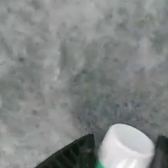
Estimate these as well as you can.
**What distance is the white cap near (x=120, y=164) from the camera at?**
About 4.6 in.

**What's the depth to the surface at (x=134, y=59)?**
Approximately 4.5 in.

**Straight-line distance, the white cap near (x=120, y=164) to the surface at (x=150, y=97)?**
It's about 1.2 in.

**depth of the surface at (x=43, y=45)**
The camera is 4.8 in from the surface at (x=43, y=45).

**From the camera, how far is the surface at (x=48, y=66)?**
The camera is 4.8 in from the surface at (x=48, y=66).

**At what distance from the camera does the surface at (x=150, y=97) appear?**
The depth is 4.6 in.

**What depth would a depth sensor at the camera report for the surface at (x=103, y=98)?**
Around 4.8 in.

